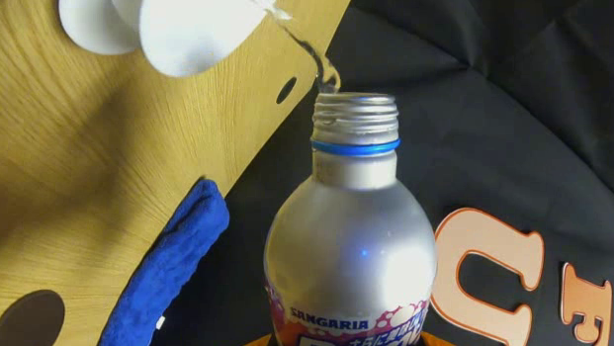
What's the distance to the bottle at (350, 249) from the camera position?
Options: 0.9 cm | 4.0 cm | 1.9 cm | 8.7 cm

8.7 cm

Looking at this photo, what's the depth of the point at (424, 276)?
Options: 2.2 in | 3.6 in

3.6 in

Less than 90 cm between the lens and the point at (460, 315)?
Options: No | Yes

Yes

